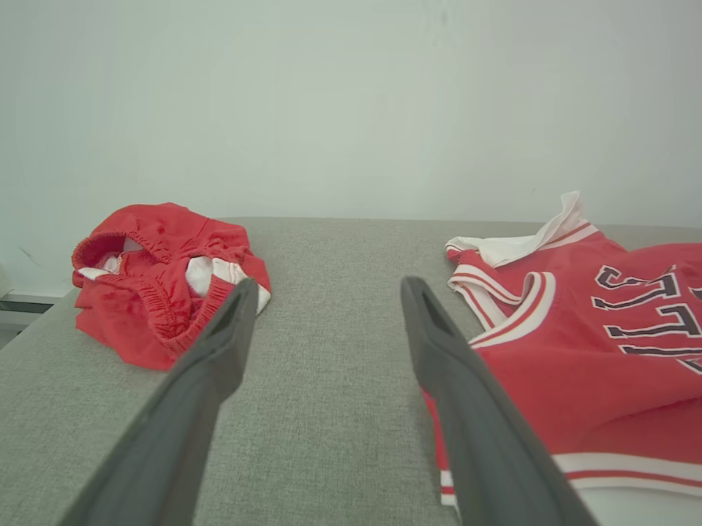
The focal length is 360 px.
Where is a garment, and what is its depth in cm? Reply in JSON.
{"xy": [167, 300], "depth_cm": 27.3}
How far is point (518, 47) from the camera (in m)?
0.499
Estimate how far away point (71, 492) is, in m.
0.190
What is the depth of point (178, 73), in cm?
57.0
